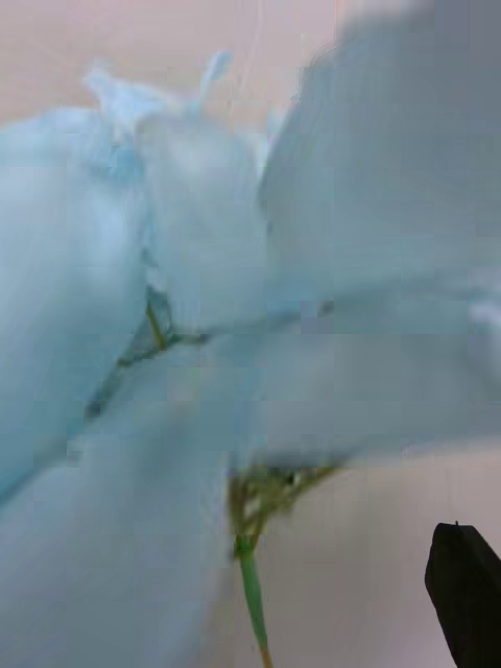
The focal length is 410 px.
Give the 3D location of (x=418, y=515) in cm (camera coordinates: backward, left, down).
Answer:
(-18.1, -7.5, 8.1)

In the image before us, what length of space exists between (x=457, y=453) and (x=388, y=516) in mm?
43

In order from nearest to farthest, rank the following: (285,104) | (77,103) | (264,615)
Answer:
(77,103) → (285,104) → (264,615)

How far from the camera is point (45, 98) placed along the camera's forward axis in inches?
4.75

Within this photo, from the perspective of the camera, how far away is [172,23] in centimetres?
12.8

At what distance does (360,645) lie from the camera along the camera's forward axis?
18.0cm

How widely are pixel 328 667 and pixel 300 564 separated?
2.13 inches

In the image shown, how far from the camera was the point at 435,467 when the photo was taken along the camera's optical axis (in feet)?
0.592

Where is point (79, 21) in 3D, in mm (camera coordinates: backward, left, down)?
(-121, 50, -94)

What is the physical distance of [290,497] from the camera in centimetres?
16.0

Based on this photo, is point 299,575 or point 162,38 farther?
point 299,575

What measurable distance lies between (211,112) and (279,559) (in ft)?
0.551

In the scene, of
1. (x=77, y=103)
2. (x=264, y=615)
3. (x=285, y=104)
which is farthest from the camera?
(x=264, y=615)

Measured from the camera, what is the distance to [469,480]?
187mm

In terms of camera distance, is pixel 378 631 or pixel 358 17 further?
pixel 378 631

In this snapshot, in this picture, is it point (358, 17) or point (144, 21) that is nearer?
point (144, 21)

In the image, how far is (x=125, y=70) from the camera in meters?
0.126

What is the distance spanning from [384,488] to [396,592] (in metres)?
0.052

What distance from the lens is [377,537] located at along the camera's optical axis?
0.576ft

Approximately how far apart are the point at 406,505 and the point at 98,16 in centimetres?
21.4

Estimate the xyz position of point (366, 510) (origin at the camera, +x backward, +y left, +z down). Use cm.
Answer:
(-17.2, -5.0, 7.5)

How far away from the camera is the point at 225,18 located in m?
0.133
